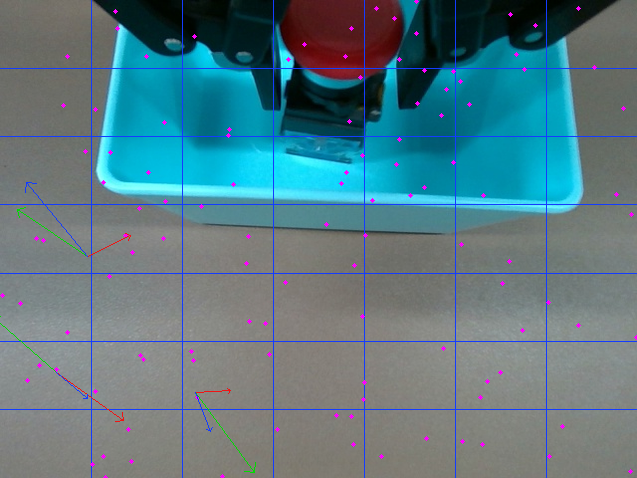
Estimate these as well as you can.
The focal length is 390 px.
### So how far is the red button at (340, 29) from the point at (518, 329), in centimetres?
About 14.7 cm apart.

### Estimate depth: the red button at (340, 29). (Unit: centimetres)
Roughly 11.4 cm from the viewpoint.

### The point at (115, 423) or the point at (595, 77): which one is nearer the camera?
The point at (115, 423) is in front.

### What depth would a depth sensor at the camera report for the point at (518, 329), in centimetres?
17.4 cm, roughly.

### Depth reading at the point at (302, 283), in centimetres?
The camera is 17.5 cm from the point at (302, 283).

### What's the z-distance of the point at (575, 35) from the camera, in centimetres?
It's about 20.5 cm away.

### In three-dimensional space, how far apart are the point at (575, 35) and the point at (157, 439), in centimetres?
28.5 cm or so.

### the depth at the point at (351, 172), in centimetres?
About 18.6 cm.

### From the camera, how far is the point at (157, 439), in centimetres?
Roughly 16.1 cm.

